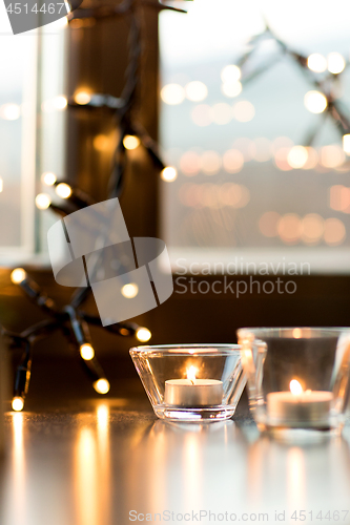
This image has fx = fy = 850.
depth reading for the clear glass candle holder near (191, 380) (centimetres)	55.4
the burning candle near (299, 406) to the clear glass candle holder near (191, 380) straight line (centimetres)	8.2
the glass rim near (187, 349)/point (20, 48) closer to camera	glass rim near (187, 349)
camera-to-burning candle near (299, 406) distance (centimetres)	50.1
